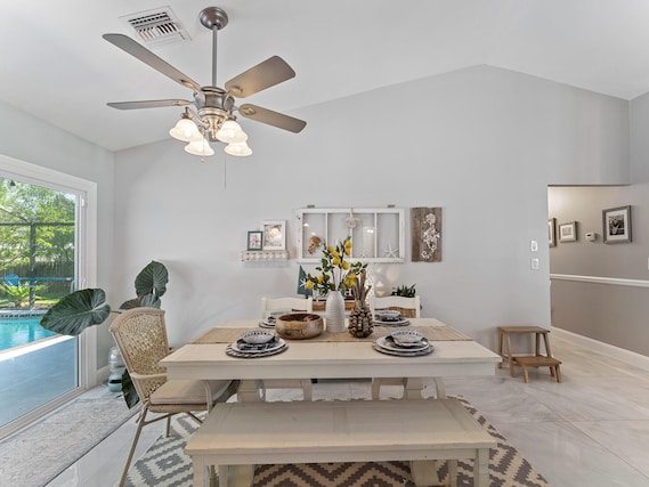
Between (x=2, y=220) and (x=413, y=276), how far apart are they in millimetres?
3564

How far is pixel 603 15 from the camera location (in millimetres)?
2552

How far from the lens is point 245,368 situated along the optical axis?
5.11 feet

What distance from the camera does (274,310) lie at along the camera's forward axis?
2.68 m

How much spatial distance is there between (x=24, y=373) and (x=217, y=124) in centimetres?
262

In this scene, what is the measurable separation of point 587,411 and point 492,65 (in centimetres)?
349

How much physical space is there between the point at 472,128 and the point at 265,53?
93.3 inches

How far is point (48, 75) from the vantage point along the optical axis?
7.59 ft

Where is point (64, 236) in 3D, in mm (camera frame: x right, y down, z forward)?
(-2370, -61, 3088)

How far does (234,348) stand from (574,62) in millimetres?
4040

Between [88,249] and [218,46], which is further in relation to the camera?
[88,249]

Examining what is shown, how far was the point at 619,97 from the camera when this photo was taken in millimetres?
3518

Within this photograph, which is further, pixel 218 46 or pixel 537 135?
pixel 537 135

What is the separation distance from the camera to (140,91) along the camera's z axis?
2709mm

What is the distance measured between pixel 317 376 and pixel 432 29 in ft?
9.45

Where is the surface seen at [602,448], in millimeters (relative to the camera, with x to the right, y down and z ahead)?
(1803, 1330, 2055)

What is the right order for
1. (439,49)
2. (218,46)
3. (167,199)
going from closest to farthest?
(218,46) → (439,49) → (167,199)

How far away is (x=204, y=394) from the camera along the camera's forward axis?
191cm

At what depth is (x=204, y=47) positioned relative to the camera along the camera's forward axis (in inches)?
92.3

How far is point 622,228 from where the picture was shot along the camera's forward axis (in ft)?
11.9

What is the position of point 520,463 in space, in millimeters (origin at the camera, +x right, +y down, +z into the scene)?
(1176, 1318, 1918)

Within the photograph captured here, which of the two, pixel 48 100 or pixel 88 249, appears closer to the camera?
pixel 48 100

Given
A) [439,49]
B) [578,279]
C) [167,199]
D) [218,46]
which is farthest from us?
[578,279]
